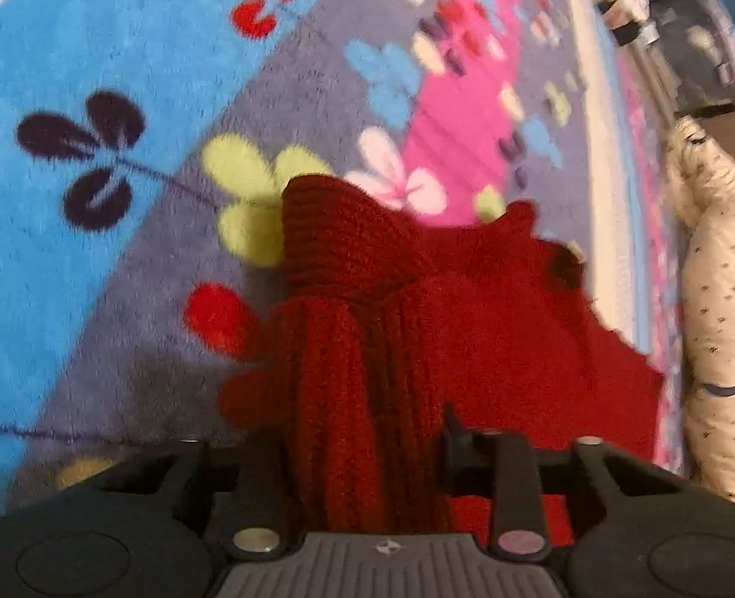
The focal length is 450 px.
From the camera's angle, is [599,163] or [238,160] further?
[599,163]

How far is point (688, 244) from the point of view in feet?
3.96

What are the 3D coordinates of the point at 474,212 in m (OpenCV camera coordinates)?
(0.078, -0.064, 0.322)

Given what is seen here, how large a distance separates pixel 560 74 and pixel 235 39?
567 millimetres

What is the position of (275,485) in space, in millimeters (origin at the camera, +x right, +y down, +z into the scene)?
(-17, 34, 77)

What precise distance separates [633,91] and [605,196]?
951 mm

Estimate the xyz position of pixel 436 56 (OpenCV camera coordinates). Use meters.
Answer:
(0.054, -0.196, 0.325)

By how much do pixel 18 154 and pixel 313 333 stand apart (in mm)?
123

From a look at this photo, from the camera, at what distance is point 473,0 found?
1.338 ft

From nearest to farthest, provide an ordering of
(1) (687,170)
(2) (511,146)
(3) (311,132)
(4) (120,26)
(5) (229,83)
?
(4) (120,26), (5) (229,83), (3) (311,132), (2) (511,146), (1) (687,170)

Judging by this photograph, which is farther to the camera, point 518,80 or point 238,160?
point 518,80

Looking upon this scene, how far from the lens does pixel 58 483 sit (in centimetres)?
11.3

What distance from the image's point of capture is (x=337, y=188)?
0.17 m

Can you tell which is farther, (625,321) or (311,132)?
(625,321)

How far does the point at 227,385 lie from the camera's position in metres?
0.17

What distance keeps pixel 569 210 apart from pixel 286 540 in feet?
1.65

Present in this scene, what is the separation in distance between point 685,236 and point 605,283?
1.08m

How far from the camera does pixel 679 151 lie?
4.250ft

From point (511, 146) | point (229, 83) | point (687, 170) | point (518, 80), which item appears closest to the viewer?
point (229, 83)

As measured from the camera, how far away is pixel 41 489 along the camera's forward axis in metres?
0.11

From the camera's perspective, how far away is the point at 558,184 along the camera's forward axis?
46.6 cm

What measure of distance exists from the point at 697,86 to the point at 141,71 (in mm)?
2491

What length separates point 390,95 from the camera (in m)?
0.27
